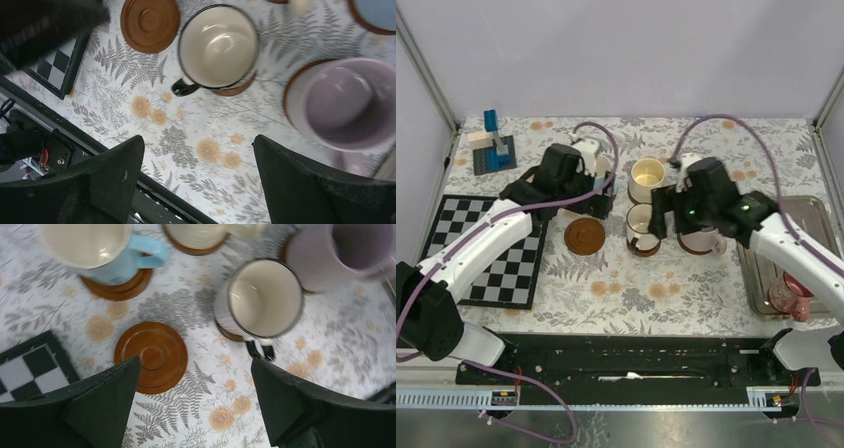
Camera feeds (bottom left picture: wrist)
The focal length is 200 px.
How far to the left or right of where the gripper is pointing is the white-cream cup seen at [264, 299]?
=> Right 9.8cm
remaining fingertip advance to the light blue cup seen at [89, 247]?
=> 10.0cm
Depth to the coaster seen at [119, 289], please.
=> 29.1cm
